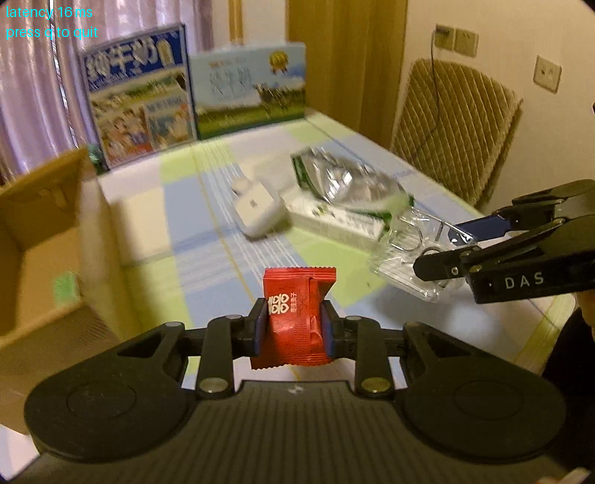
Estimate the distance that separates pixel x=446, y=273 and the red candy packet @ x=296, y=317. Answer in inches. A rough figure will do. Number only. 4
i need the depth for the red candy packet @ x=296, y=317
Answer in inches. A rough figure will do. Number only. 5
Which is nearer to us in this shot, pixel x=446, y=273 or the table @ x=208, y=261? pixel x=446, y=273
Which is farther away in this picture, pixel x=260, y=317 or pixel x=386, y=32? pixel x=386, y=32
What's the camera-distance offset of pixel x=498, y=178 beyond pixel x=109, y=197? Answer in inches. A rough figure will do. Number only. 12
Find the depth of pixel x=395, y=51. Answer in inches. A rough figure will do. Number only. 32
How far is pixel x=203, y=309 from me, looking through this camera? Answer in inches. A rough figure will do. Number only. 11
